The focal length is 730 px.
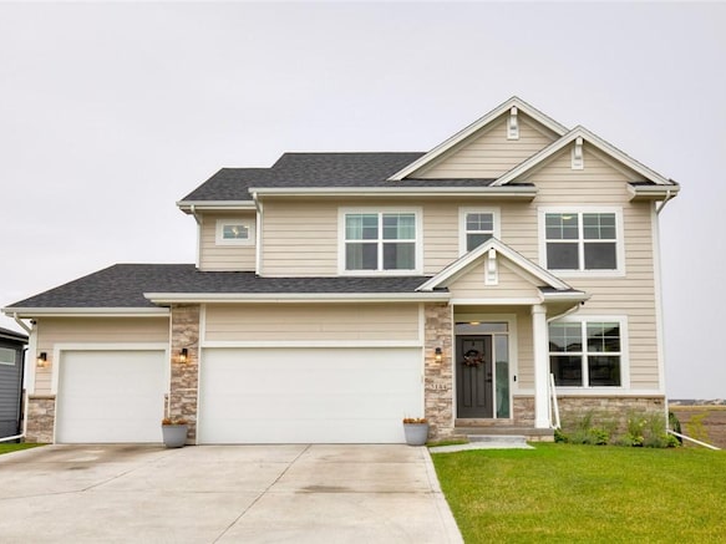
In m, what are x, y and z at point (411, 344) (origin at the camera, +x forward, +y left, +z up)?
(15.47, -1.02, -1.52)

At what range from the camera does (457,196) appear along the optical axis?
1709cm

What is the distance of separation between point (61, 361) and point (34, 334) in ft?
2.96

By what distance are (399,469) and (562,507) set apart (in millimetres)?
3502

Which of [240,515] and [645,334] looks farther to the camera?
[645,334]

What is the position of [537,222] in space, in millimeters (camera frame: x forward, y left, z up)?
(17343, -4114, 1176)

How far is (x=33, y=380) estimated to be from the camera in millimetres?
17010

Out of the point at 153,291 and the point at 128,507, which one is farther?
the point at 153,291

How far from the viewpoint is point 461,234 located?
56.8 ft

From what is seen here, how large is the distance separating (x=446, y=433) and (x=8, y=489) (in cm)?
815

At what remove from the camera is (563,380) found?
1679 cm

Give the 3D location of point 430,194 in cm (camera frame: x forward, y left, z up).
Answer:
(1708, -157, 180)

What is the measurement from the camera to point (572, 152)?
1749 cm

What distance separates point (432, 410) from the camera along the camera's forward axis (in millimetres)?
15079

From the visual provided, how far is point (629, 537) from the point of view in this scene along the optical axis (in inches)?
288

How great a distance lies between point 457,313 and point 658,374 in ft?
15.4

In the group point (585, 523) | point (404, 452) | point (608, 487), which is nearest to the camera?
point (585, 523)

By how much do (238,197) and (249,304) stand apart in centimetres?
378

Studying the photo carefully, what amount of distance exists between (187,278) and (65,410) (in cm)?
414

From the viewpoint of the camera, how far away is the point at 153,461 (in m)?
13.1

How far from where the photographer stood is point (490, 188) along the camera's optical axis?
16940mm

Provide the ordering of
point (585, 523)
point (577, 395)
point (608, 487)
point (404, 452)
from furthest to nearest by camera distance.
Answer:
point (577, 395) → point (404, 452) → point (608, 487) → point (585, 523)

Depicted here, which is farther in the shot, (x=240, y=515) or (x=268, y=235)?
(x=268, y=235)
